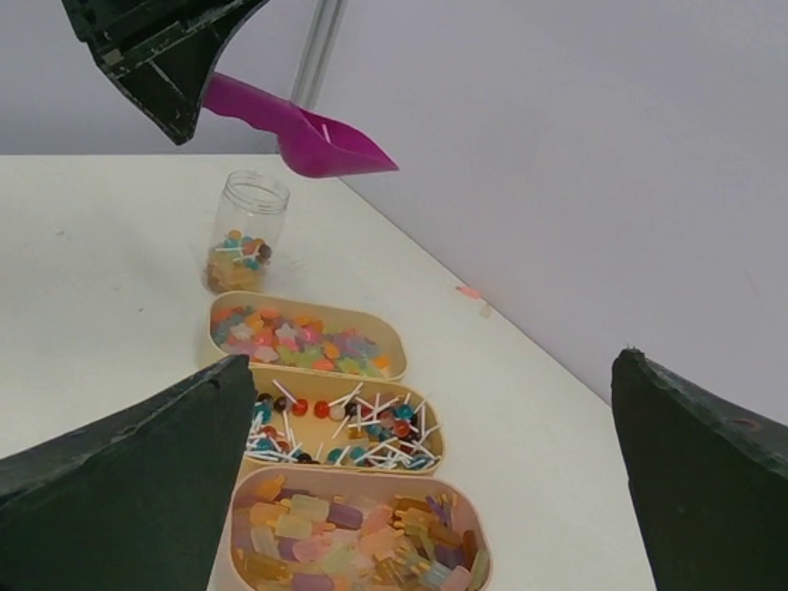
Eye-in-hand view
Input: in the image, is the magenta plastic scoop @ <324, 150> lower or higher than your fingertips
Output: higher
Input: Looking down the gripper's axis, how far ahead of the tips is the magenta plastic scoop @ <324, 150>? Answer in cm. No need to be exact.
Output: 29cm
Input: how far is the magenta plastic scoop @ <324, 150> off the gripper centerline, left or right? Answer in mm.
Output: 81mm to the left
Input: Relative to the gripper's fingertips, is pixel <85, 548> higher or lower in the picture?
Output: lower
